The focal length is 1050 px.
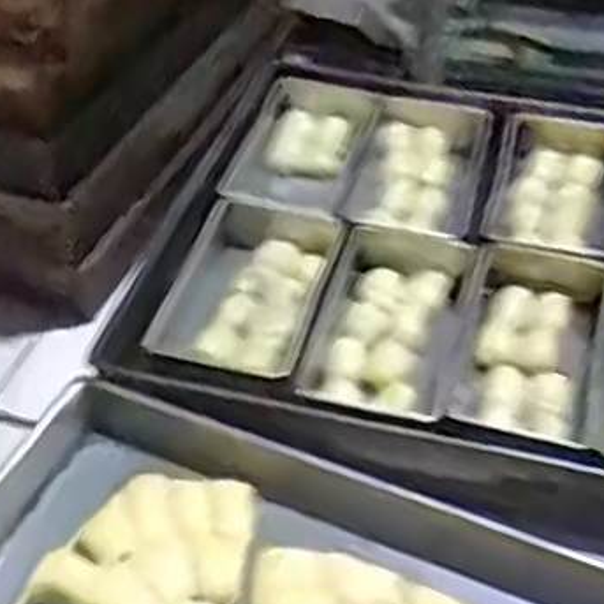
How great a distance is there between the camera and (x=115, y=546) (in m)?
0.649

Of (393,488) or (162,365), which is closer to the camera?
(393,488)

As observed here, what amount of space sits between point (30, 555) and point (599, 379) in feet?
1.387

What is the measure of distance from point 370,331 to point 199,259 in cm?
17.9

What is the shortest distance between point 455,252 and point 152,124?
266 mm

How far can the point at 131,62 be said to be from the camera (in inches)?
32.88

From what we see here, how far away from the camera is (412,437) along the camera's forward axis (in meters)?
0.689

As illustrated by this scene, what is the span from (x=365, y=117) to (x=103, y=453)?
456 millimetres

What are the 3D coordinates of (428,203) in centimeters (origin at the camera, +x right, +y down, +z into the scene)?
(11.2, -8.7, 96.1)

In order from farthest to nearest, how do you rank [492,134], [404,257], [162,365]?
[492,134] → [404,257] → [162,365]

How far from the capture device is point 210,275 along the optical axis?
91.5 centimetres

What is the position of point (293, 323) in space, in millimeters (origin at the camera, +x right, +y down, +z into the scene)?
(-7, 17, 821)

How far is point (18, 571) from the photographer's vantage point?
0.676 metres

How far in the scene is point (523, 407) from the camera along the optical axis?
2.516 ft

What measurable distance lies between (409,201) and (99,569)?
18.62 inches

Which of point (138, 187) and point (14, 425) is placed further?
point (138, 187)

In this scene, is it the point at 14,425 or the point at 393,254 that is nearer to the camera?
the point at 14,425

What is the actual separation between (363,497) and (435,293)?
9.36 inches

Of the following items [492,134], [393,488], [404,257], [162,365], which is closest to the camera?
[393,488]

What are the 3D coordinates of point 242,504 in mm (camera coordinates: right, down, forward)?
(-39, 133, 685)

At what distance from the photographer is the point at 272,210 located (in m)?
0.885

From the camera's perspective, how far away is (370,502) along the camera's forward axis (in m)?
0.673

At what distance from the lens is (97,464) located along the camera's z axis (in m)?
0.728
